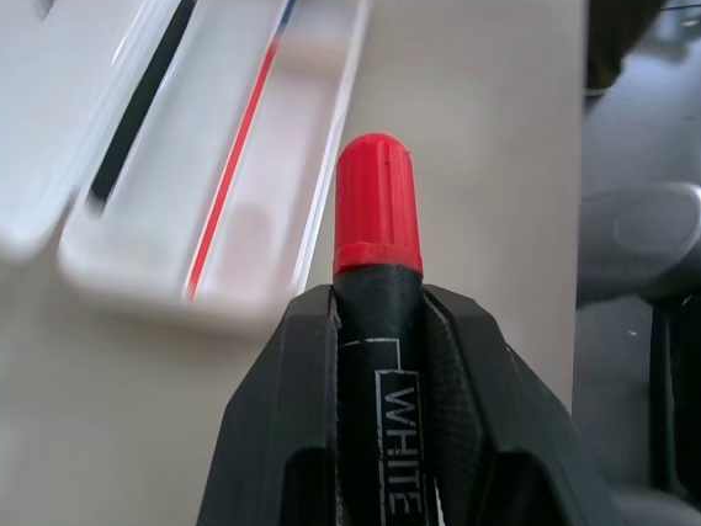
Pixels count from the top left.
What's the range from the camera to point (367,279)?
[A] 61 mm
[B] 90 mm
B
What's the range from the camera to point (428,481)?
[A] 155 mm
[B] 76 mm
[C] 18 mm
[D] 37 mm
B
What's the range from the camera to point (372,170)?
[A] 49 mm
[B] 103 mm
B
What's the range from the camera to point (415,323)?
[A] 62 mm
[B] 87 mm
B
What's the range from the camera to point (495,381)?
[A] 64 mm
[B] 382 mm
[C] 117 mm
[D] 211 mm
A
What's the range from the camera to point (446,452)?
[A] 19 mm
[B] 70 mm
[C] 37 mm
B
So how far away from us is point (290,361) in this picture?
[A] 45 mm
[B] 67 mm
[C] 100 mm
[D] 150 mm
B
